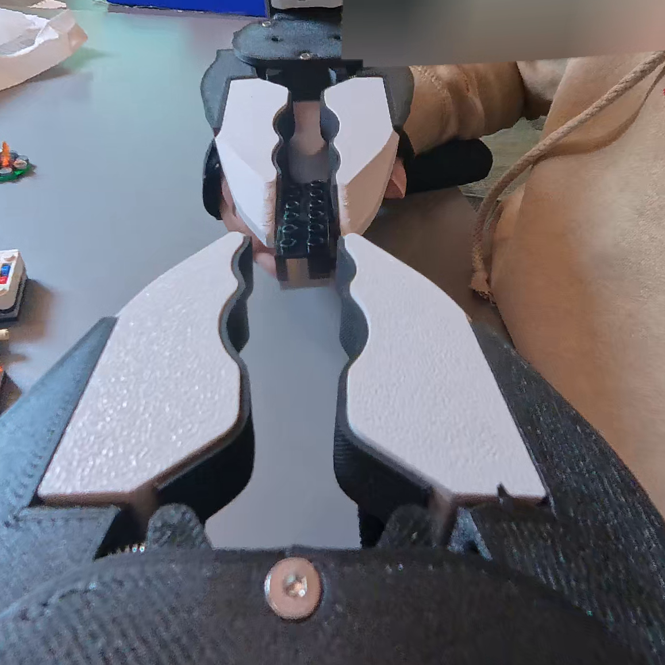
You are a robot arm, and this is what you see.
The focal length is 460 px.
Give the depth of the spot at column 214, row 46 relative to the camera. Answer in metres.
0.506
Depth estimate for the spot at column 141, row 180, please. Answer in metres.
0.314
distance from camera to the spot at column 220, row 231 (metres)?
0.294
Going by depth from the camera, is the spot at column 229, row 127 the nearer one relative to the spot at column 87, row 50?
Yes.
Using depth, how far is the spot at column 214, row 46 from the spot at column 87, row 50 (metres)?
0.144
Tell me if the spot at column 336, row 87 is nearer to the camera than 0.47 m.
Yes.
